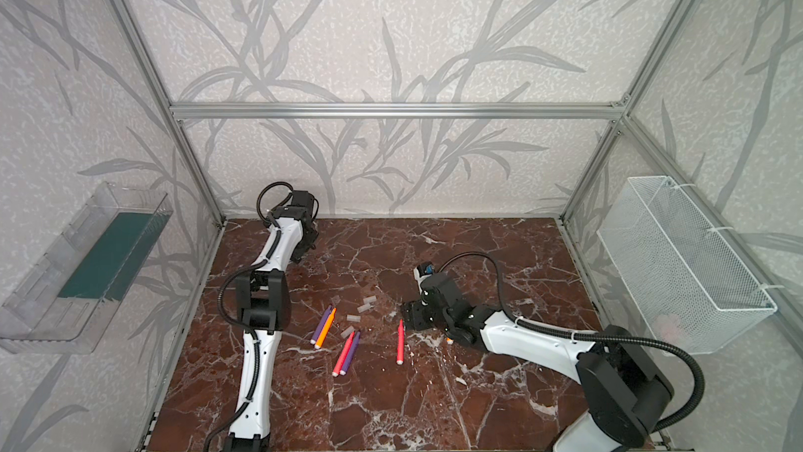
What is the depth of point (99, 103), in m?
0.752
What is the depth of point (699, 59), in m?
0.774
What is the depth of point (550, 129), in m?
1.043
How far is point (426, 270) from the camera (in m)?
0.812
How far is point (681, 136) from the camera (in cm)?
82.4
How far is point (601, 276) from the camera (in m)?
1.109
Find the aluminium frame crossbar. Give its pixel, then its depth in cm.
(603, 112), 96.9 cm
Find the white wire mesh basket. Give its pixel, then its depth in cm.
(698, 288), 62.5 cm
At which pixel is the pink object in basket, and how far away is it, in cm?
(671, 333), 73.6 cm
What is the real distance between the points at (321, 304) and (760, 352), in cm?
92.1
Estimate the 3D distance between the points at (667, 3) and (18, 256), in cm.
134.2
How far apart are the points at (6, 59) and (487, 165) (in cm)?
107.8
